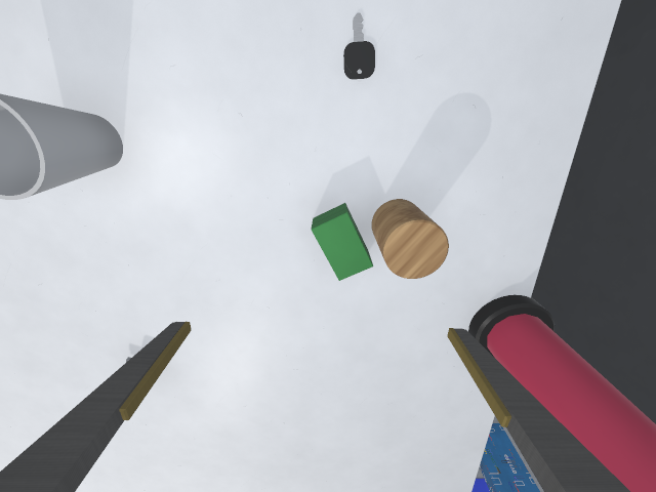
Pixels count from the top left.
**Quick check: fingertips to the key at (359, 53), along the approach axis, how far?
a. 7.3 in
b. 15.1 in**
a

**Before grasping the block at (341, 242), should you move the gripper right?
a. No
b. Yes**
b

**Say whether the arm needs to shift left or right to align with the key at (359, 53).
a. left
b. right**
b

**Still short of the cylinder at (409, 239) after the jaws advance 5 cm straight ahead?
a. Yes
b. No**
a

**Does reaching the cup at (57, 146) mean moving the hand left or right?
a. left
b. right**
a

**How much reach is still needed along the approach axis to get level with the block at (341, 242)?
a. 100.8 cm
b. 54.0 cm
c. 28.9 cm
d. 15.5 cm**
d

